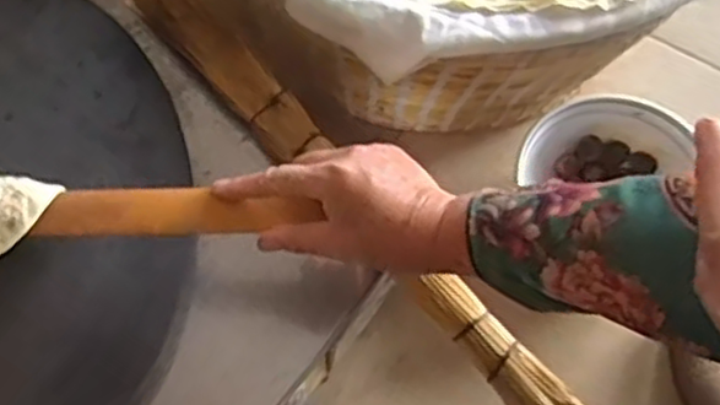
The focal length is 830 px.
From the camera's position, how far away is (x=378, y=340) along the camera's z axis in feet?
2.676

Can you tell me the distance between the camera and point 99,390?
0.595m

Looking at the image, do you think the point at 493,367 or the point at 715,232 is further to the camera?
the point at 493,367

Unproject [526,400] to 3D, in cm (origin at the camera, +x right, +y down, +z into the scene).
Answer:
(11.6, 13.9, 60.4)

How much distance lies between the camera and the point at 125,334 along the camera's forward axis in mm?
604

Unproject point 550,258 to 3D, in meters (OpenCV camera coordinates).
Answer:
(0.106, 0.031, 0.483)

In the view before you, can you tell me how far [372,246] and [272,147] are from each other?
0.195 meters

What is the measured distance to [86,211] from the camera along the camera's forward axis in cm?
54.4

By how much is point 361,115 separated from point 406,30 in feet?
0.908

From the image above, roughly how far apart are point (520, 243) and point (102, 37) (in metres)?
0.407

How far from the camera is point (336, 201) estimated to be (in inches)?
20.58

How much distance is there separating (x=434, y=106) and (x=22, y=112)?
0.386 metres

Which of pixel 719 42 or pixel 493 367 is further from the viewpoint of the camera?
pixel 719 42

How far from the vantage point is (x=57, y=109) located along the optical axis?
0.662 meters

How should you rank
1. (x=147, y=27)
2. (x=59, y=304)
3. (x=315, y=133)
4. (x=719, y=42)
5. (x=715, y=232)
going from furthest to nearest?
1. (x=719, y=42)
2. (x=147, y=27)
3. (x=315, y=133)
4. (x=59, y=304)
5. (x=715, y=232)

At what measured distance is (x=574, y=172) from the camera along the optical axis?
86.2 centimetres

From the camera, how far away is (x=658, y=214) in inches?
17.78

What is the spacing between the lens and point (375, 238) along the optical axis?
525 mm

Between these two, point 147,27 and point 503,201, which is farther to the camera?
point 147,27

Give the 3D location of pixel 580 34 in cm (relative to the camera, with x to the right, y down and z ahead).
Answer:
(16.5, -12.7, 63.9)

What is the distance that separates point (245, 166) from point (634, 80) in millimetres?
470

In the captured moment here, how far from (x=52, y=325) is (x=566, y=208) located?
36.6 centimetres

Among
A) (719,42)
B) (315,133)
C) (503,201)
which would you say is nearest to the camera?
(503,201)
